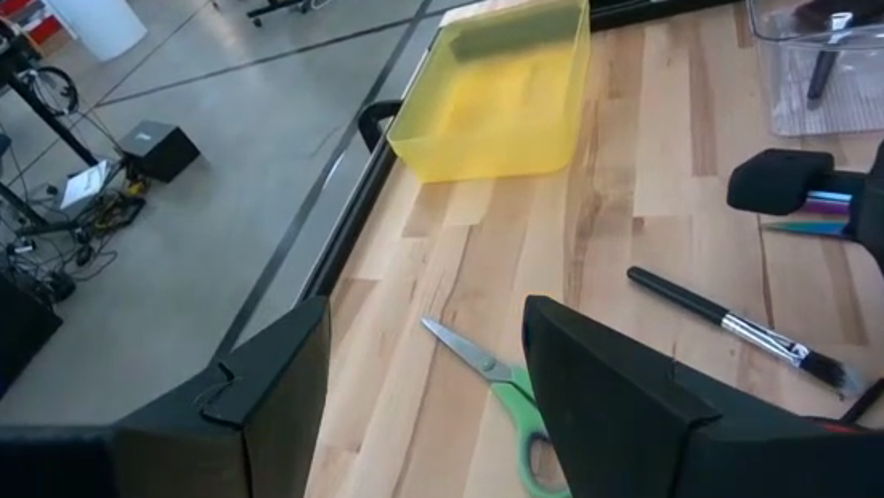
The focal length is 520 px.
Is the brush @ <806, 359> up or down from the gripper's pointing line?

down

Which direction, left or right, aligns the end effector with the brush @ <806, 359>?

right

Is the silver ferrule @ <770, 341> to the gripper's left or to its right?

right

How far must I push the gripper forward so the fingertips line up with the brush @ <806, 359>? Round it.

approximately 16 cm

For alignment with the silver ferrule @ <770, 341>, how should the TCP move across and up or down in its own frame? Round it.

right: 23 cm, down: 12 cm

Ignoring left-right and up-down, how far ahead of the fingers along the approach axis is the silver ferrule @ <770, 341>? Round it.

approximately 18 cm

